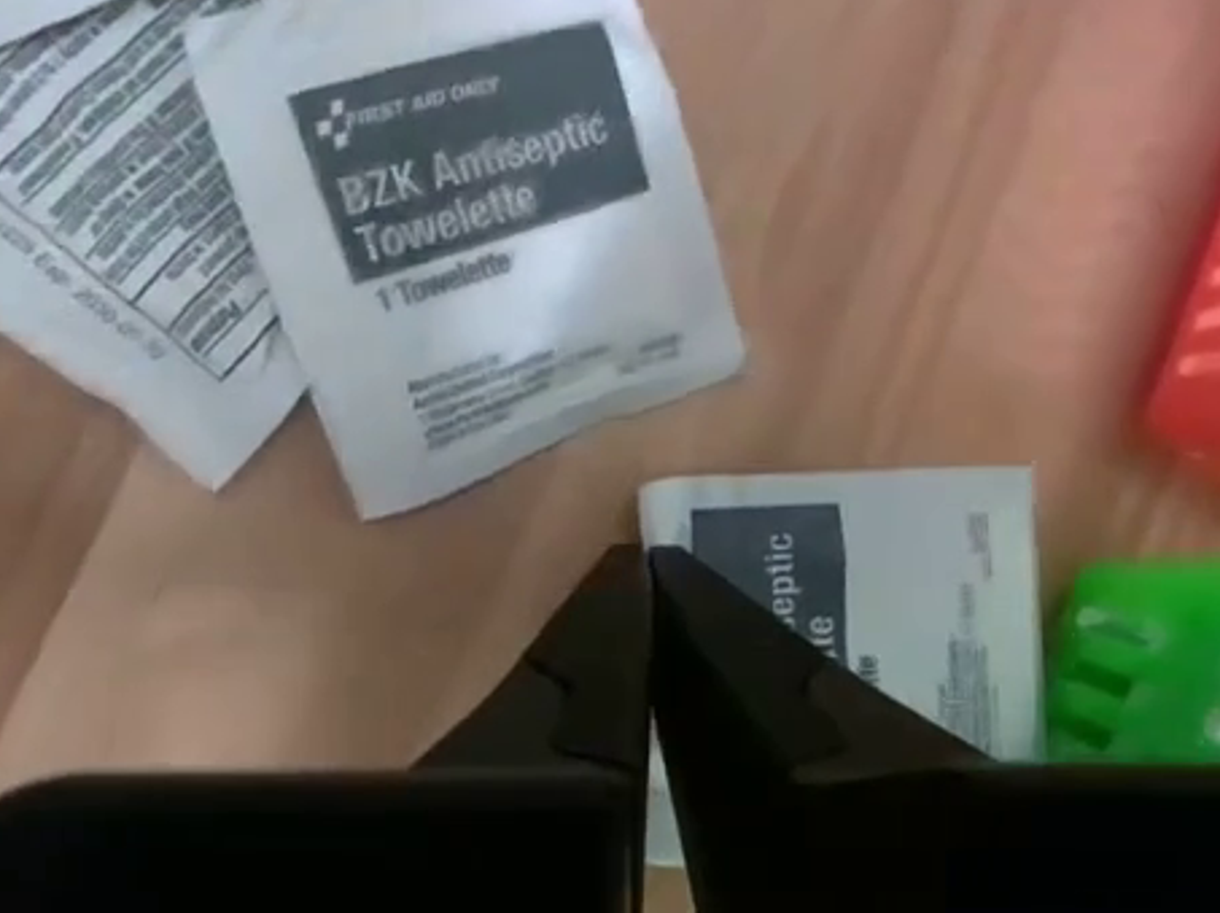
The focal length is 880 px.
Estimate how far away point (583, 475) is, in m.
0.109
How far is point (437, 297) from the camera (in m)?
0.101
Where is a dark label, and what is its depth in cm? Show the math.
Position in the image: (469, 146)
Opposite edges: (324, 191), (624, 94)
Apparent size = √((624 - 324)² + (191 - 94)²) = 315 px
Actual size ≈ 3.7 cm
Depth = focal length × actual size / apparent size = 880 × 3.7 / 315 = 10.3 cm
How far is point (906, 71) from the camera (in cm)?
11.7
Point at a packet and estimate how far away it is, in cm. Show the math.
Position in the image: (440, 100)
Opposite edges: (270, 276), (679, 125)
Apparent size = √((679 - 270)² + (276 - 125)²) = 436 px
Actual size ≈ 5.2 cm
Depth = focal length × actual size / apparent size = 880 × 5.2 / 436 = 10.5 cm
